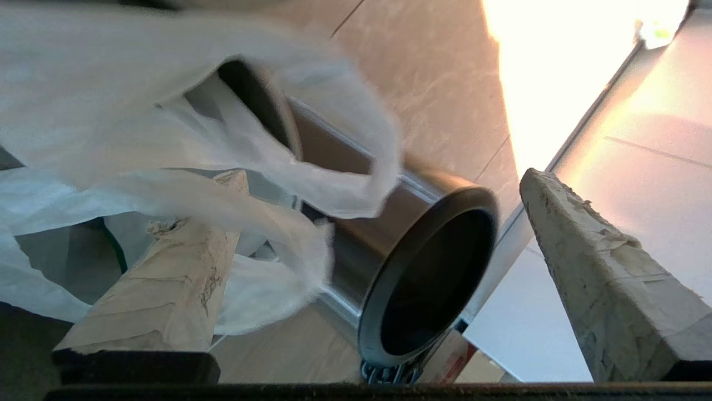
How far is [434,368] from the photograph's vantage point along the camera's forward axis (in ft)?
4.179

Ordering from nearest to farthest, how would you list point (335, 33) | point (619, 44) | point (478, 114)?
1. point (335, 33)
2. point (478, 114)
3. point (619, 44)

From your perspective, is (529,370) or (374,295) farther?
(529,370)

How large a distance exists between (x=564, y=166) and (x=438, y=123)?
852 mm

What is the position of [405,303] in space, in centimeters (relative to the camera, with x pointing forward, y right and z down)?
(43.1, 5.9, 12.0)

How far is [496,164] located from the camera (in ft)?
3.481

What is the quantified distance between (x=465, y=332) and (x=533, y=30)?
911 mm

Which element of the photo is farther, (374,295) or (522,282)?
(522,282)

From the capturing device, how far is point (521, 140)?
1.115 metres

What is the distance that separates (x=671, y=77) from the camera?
131.3cm

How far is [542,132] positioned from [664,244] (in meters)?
0.504

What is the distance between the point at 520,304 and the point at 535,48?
76.4cm

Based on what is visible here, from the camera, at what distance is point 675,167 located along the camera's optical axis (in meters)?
1.195

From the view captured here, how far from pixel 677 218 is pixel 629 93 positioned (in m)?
0.533

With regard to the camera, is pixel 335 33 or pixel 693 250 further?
pixel 693 250

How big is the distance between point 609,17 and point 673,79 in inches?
15.26

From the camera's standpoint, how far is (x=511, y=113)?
0.994 metres

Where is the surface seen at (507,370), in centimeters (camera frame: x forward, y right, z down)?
(107.8, 45.9, 50.6)

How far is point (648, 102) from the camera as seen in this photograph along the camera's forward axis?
4.324ft

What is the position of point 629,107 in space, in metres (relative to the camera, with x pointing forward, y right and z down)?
(1.347, 1.043, -0.364)

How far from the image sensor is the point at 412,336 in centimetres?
40.6

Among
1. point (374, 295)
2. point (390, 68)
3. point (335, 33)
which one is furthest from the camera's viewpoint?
point (390, 68)

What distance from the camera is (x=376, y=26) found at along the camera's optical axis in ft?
1.872
